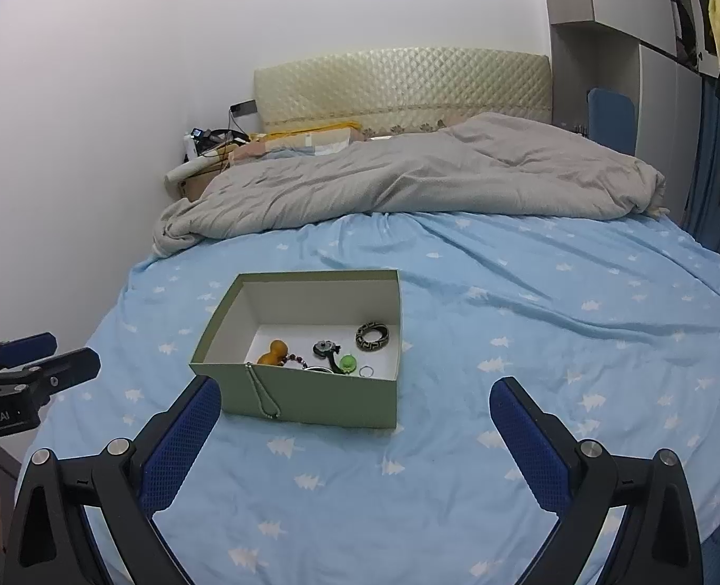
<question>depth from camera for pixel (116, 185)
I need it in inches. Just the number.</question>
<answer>42</answer>
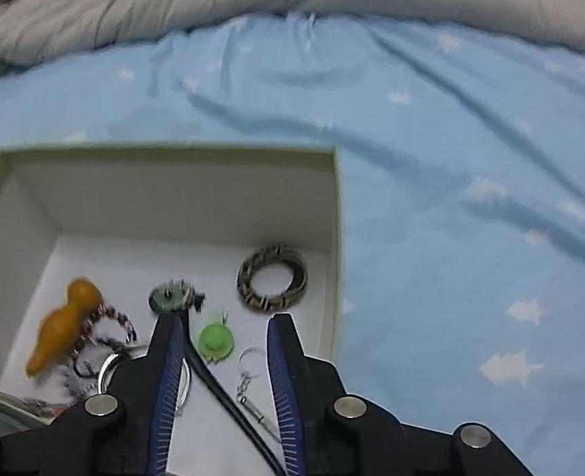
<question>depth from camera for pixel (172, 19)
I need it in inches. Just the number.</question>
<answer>21</answer>
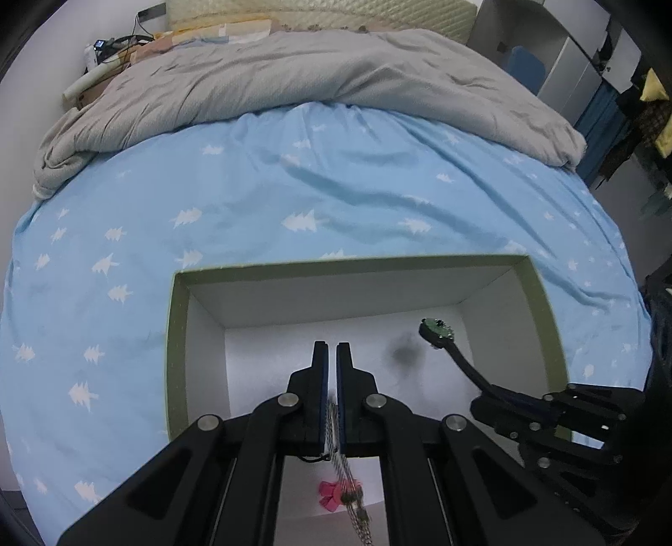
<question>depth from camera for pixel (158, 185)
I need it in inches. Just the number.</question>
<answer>11</answer>
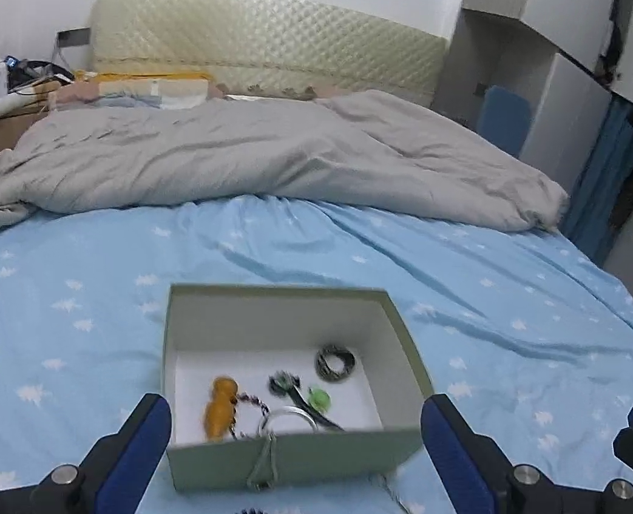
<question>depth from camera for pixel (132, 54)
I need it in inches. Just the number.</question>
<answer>53</answer>
